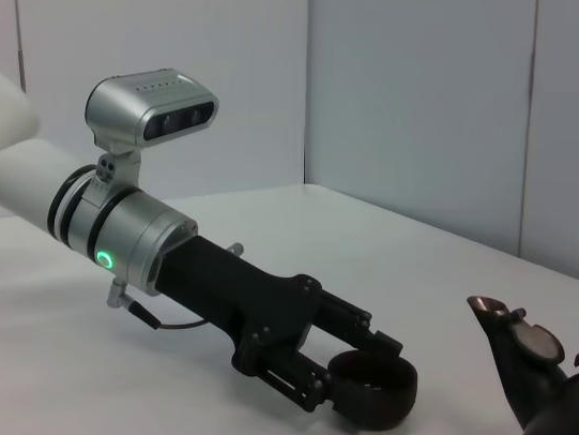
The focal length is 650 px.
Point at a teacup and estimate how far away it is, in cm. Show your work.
Position in the image: (375, 396)
Edge pixels: (331, 390), (416, 390)
Apparent size = 416 - 331 = 85 px
Actual size: about 4.9 cm
Depth = focal length * actual size / apparent size = 650 * 4.9 / 85 = 37.5 cm
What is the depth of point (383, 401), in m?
0.356
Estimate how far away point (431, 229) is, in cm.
76.2
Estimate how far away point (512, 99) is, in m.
0.657
